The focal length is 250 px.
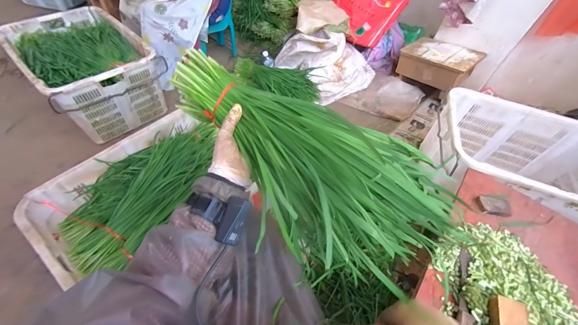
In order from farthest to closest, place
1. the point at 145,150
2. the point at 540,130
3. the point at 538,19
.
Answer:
the point at 538,19 > the point at 540,130 > the point at 145,150

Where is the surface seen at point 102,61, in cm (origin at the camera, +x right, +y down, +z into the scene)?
(-88.2, -47.7, 119.9)

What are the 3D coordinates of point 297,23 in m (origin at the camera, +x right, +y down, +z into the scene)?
(0.049, -0.766, 1.398)

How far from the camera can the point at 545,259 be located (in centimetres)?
69.5

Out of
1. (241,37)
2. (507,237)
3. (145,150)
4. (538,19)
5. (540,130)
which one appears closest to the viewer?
(507,237)

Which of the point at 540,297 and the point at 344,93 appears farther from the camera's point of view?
the point at 344,93

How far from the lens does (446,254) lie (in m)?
0.652

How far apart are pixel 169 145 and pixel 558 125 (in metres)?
1.564

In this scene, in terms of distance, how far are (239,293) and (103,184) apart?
2.072 ft

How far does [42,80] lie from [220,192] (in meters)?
1.147

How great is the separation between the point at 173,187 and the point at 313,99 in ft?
3.352

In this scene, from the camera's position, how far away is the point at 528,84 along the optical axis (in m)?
1.534

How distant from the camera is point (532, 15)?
130.5 centimetres

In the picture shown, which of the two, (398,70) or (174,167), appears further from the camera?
(398,70)

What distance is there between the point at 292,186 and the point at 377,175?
12.7 centimetres

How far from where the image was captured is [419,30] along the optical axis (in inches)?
67.80

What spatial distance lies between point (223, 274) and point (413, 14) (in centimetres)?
213.0

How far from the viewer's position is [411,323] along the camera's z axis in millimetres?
301

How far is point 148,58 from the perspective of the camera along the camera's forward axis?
1.170 m

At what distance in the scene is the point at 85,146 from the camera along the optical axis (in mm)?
1203

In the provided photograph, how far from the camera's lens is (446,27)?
156.4cm

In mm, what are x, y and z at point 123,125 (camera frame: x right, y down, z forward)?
(-833, -186, 1274)

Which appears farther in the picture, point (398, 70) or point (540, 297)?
point (398, 70)
